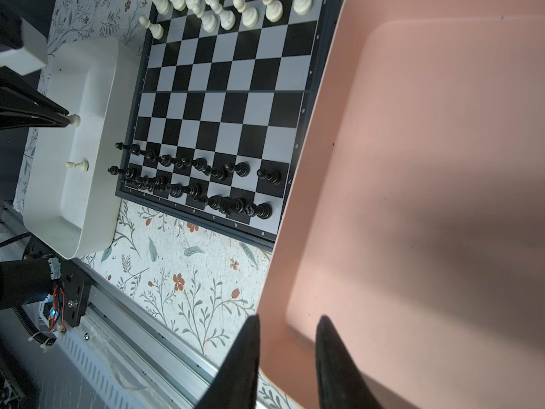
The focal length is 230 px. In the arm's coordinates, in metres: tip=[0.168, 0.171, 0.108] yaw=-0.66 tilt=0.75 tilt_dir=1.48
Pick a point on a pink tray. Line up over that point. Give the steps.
Pink tray: at (453, 239)
Where the gripper would land: (342, 282)
Gap right in the image ≈ 0.074 m
Gap up in the image ≈ 0.031 m
Image right, in the arm's axes = (cos(yaw), sin(yaw)) = (cos(-0.66), sin(-0.66)) = (0.790, -0.613)
Image up, in the arm's axes = (-sin(yaw), cos(yaw)) = (0.613, 0.790)
Move = gap right × image right + gap up × image up = 0.074 × (0.790, -0.613) + 0.031 × (0.613, 0.790) = (0.077, -0.021) m
New position = tip + move = (0.168, 0.171) + (0.077, -0.021) = (0.245, 0.150) m
Distance to move = √(0.077² + (-0.021)²) = 0.080 m
Lined up already (within 0.02 m)? 0.080 ≥ 0.02, so no
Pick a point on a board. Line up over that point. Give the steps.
Board: at (227, 87)
Where the gripper would land: (342, 282)
Gap right in the image ≈ -0.097 m
Gap up in the image ≈ 0.166 m
Image right, in the arm's axes = (cos(yaw), sin(yaw)) = (cos(-0.66), sin(-0.66)) = (0.790, -0.613)
Image up, in the arm's axes = (-sin(yaw), cos(yaw)) = (0.613, 0.790)
Move = gap right × image right + gap up × image up = -0.097 × (0.790, -0.613) + 0.166 × (0.613, 0.790) = (0.025, 0.191) m
New position = tip + move = (0.168, 0.171) + (0.025, 0.191) = (0.193, 0.362) m
Distance to move = √(0.025² + 0.191²) = 0.193 m
Lined up already (within 0.02 m)? 0.193 ≥ 0.02, so no
